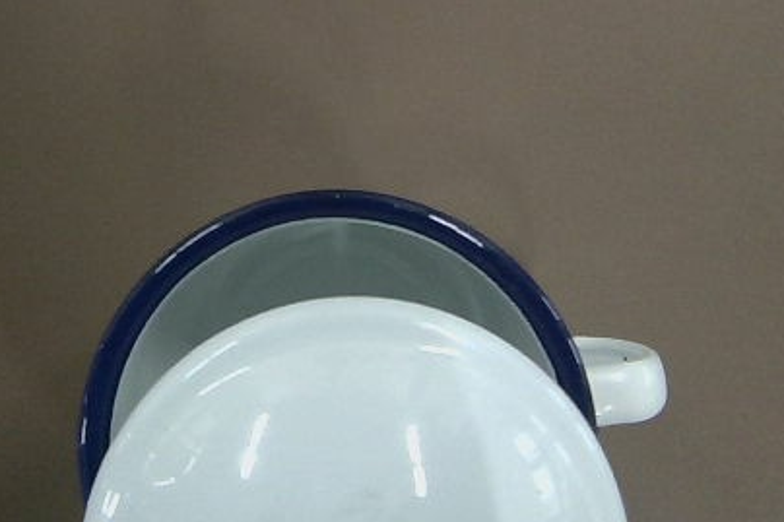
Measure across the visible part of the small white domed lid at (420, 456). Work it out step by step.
True span ≈ 9.2 cm
Opposite edges: (107, 456), (604, 456)
Apparent span = 604 − 107 = 497 px
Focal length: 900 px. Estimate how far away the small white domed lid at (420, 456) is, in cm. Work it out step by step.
Depth = focal length × true span / apparent span = 900 × 9.2 / 497 = 16.7 cm
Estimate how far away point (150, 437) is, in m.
0.16
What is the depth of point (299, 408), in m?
0.16
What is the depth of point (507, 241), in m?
0.29
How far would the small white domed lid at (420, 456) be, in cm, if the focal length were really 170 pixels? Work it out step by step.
Depth = focal length × true span / apparent span = 170 × 9.2 / 497 = 3.1 cm
